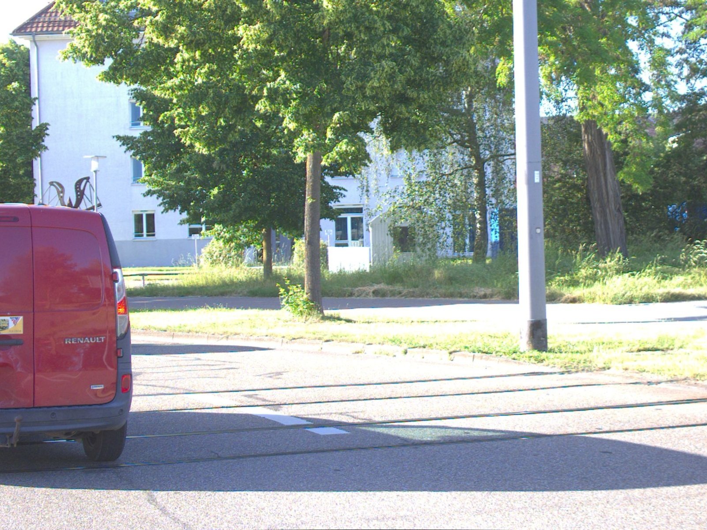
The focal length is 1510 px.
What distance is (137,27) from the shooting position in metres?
26.2

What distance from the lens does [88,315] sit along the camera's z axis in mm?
9487

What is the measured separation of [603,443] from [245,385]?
5.57 m

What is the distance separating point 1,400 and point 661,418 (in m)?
5.64

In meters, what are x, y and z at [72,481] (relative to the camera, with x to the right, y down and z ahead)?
(-1.80, 1.37, 9.70)

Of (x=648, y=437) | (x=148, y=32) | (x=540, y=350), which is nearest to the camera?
(x=648, y=437)

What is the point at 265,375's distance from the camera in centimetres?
1691

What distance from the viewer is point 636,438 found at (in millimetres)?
11308

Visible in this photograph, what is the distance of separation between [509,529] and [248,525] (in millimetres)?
1409

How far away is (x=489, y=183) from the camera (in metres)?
42.7

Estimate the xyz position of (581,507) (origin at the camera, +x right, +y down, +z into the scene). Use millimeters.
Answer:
(1274, 1348, 8459)

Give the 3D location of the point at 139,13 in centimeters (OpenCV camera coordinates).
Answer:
(-379, -444, 2690)

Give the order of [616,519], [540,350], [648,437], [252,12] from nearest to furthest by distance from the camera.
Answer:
[616,519] → [648,437] → [540,350] → [252,12]

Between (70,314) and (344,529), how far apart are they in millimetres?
2517

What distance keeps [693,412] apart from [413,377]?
4245mm

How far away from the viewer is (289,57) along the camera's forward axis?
75.8 ft

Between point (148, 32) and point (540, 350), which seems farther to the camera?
point (148, 32)

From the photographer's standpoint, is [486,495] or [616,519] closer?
[616,519]

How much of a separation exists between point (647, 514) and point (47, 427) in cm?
365

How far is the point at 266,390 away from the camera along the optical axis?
49.8 feet

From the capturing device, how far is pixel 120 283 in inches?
379

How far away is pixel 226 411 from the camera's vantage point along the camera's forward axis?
13409mm

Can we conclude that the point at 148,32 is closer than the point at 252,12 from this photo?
No
